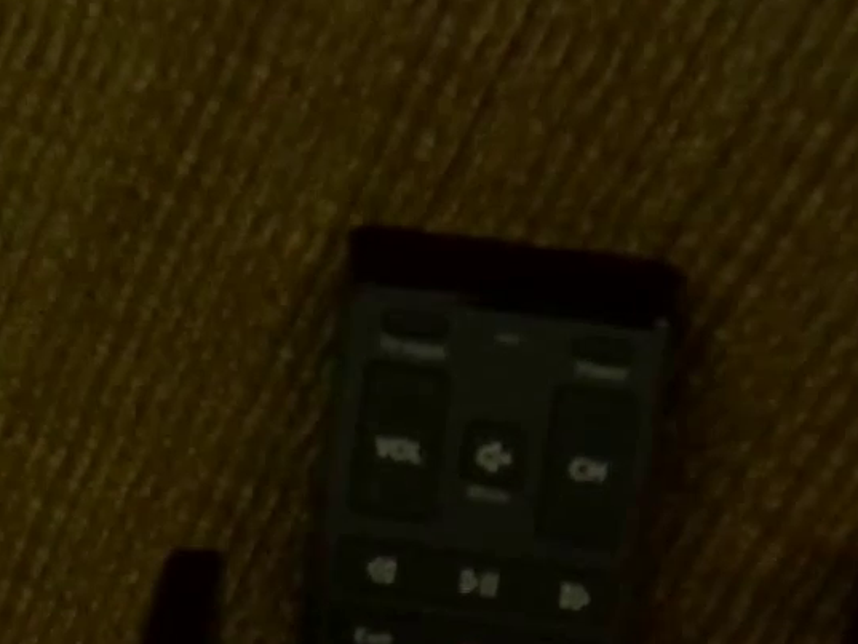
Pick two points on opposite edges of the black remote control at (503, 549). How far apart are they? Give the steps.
Actual size ≈ 4.4 cm
Endpoints: (314, 526), (649, 567)
Apparent size = √((649 - 314)² + (567 - 526)²) = 337 px
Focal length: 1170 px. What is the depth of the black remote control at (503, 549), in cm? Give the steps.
Depth = focal length × actual size / apparent size = 1170 × 4.4 / 337 = 15.3 cm
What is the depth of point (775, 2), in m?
0.148
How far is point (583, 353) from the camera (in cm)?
15.2
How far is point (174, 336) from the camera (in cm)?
17.1
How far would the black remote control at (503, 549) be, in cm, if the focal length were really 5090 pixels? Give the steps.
Depth = focal length × actual size / apparent size = 5090 × 4.4 / 337 = 66.5 cm
